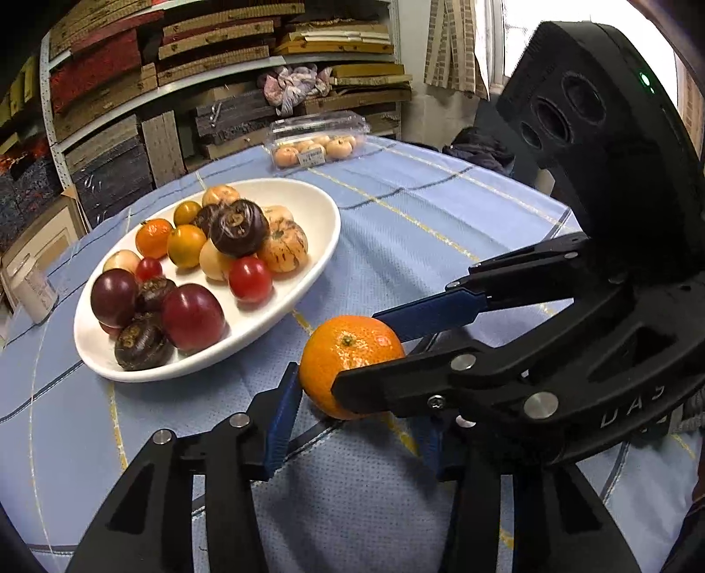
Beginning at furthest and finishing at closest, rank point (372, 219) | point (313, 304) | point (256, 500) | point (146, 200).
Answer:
1. point (146, 200)
2. point (372, 219)
3. point (313, 304)
4. point (256, 500)

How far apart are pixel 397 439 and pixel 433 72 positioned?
1701 millimetres

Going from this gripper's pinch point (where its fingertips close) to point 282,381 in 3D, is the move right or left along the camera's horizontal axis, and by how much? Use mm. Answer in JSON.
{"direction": "left", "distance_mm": 28}

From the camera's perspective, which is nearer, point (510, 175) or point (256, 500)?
point (256, 500)

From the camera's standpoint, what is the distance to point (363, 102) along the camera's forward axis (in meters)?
1.160

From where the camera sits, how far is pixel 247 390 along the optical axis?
0.141 metres

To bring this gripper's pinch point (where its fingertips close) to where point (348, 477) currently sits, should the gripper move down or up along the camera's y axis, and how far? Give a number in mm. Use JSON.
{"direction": "down", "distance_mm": 49}

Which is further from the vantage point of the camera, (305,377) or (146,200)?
(146,200)

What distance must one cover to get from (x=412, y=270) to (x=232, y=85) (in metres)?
1.379

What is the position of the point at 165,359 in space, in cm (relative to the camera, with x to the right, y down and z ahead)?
(-11.7, 3.7, 13.6)

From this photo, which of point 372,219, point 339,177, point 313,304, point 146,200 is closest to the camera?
point 313,304

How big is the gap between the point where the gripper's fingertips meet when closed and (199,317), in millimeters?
89

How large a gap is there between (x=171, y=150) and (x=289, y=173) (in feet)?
3.362

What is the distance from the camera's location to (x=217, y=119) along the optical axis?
3.016ft

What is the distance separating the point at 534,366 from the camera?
5.4cm

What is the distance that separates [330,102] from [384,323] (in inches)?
53.72

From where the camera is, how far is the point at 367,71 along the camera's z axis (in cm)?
108.1

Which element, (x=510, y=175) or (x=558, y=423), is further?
(x=510, y=175)

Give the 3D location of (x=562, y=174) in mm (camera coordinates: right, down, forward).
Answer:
(92, -55, 84)

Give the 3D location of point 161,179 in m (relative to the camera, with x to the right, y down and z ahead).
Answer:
(-0.899, -0.565, 0.937)

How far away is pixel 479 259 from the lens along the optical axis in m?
0.215

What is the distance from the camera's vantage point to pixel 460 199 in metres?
0.294

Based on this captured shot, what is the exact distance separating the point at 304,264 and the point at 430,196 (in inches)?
7.52

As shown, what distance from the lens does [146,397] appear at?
133 millimetres

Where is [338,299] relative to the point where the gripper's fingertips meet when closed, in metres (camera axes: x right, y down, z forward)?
(-0.011, -0.035, 0.058)

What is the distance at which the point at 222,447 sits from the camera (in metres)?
0.062

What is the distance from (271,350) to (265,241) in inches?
2.94
